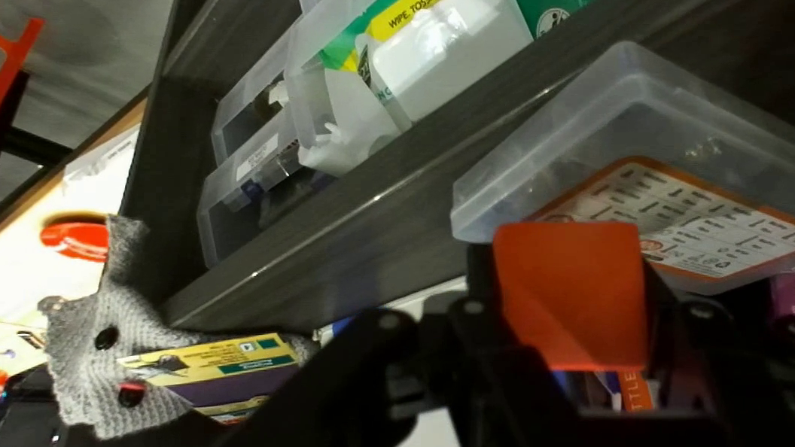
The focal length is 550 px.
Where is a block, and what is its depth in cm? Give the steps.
Pixel: (574, 295)
Edges: (570, 222), (571, 370)
Size in pixels = √((571 - 570)² + (370 - 222)²) = 148 px
Physical size ≈ 3.8 cm
Depth = focal length · physical size / size in pixels = 550 · 3.8 / 148 = 14.1 cm
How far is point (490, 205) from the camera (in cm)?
20.6
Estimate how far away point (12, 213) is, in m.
1.236
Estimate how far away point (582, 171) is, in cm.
18.6
